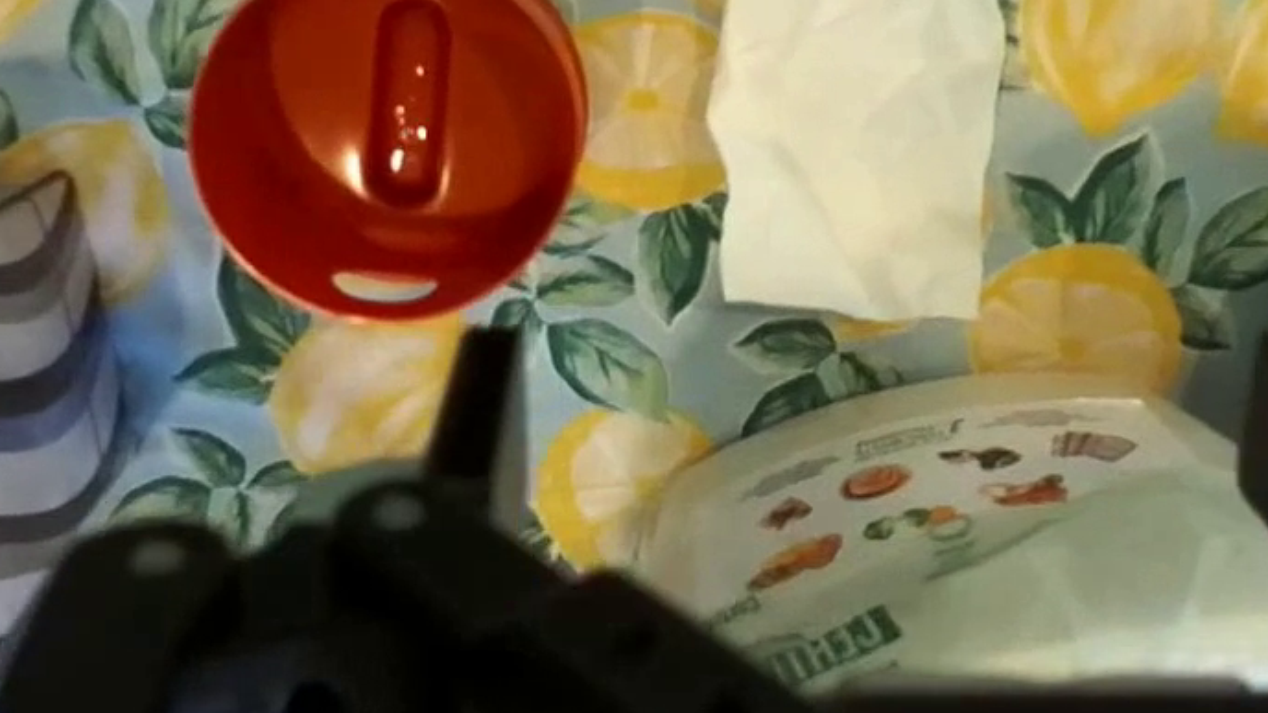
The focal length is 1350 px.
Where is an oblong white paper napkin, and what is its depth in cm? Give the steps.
Pixel: (863, 37)
Endpoints: (719, 35), (1003, 35)
Size in pixels = 1003 − 719 = 284 px
Actual size ≈ 9.6 cm
Depth = focal length × actual size / size in pixels = 1350 × 9.6 / 284 = 45.6 cm
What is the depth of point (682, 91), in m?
0.48
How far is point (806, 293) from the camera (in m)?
0.47
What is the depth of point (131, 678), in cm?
9.3
